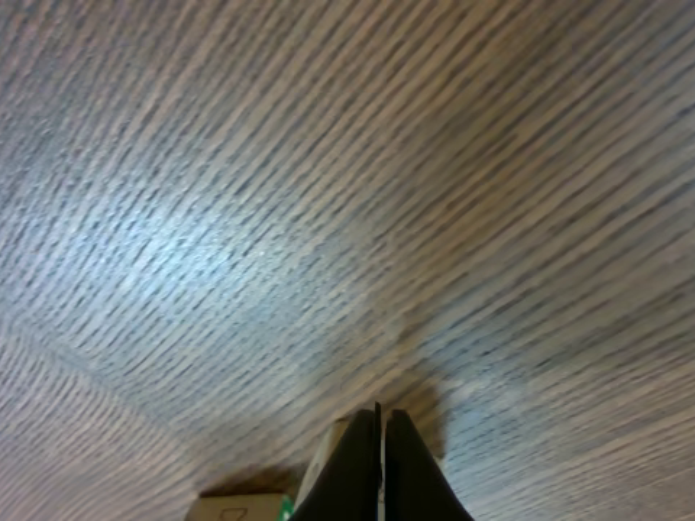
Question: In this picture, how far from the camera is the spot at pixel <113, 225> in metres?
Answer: 0.101 m

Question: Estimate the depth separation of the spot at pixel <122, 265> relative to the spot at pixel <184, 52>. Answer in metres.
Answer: 0.025 m

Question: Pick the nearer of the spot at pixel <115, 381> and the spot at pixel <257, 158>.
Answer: the spot at pixel <257, 158>

